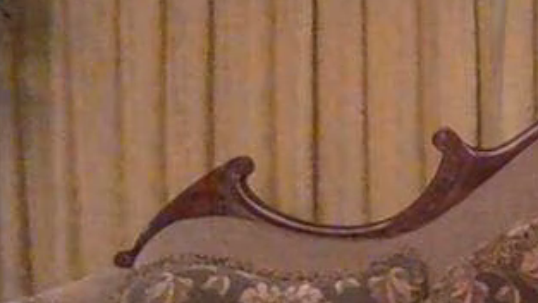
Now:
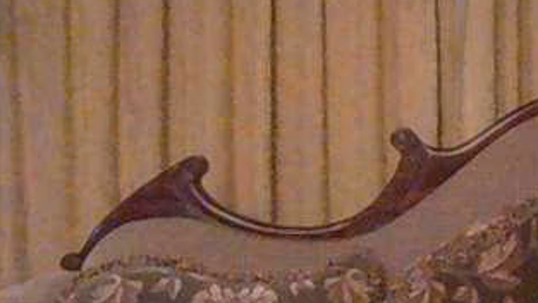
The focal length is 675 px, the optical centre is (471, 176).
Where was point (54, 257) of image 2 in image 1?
[107, 254]
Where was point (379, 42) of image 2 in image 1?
[419, 43]
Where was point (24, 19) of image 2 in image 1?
[77, 24]
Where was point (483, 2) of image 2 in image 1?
[523, 3]
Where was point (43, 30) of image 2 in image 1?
[95, 34]
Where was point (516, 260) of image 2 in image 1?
out of view
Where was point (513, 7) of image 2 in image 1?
out of view
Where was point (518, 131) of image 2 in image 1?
out of view
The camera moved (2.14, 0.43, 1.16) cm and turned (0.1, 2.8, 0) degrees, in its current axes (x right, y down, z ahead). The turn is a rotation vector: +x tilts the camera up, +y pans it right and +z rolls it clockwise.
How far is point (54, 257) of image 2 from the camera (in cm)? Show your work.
Same point in image 1: (107, 254)
Lens distortion: small
Corrected for the turn = (107, 254) rotated by (-0.1, -2.8, 0) degrees = (63, 257)
Parallax in x = 63 - 54 = 9 px, too small to triangulate
Estimated depth ≈ 230.5 cm
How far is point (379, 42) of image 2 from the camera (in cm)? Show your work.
Same point in image 1: (419, 43)
Lens distortion: small
Corrected for the turn = (419, 43) rotated by (-0.1, -2.8, 0) degrees = (386, 44)
Parallax in x = 386 - 379 = 7 px, too small to triangulate
Estimated depth ≈ 225.6 cm
